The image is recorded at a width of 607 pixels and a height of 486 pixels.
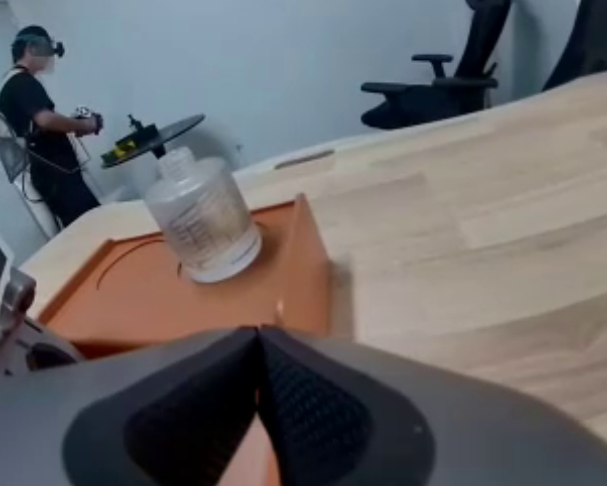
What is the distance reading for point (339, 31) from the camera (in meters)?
1.626

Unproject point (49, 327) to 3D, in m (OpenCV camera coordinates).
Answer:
(-0.222, 0.088, 0.221)

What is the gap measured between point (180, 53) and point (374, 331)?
224.5cm

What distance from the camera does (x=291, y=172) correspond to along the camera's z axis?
52.9cm

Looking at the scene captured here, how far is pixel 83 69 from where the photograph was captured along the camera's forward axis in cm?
177.9

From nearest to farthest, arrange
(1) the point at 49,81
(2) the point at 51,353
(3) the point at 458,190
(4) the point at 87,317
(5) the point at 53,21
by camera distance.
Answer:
(2) the point at 51,353
(4) the point at 87,317
(3) the point at 458,190
(5) the point at 53,21
(1) the point at 49,81

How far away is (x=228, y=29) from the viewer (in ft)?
5.406

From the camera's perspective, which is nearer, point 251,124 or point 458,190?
point 458,190

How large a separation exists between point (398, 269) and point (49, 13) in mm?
3055

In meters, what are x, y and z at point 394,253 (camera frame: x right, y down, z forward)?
(0.085, 0.011, 0.290)

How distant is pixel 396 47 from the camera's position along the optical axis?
165.5 centimetres

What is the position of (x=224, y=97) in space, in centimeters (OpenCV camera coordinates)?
(-55.0, -102.8, 194.7)

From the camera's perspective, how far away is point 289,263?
0.190 metres

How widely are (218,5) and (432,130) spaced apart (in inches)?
74.18

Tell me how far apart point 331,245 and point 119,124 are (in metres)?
2.481

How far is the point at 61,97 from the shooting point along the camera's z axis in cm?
188.6

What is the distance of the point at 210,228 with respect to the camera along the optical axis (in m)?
0.204

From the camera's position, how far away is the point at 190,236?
20.3 cm

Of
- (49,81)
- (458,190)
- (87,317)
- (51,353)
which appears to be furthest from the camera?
(49,81)

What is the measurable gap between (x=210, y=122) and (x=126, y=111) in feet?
2.410

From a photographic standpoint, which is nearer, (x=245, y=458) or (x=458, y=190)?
(x=245, y=458)

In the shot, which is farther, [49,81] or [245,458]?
[49,81]

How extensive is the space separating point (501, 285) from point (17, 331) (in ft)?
1.101
